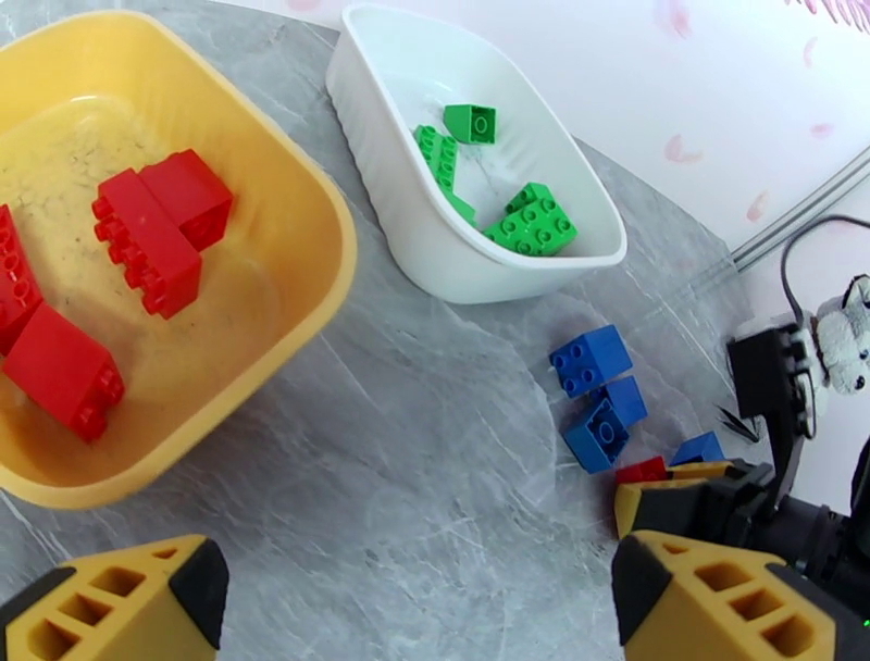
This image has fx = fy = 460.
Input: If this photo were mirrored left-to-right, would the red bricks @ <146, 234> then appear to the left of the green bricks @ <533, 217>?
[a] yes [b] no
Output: b
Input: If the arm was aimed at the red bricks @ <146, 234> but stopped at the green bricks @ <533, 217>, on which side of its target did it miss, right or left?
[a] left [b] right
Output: b
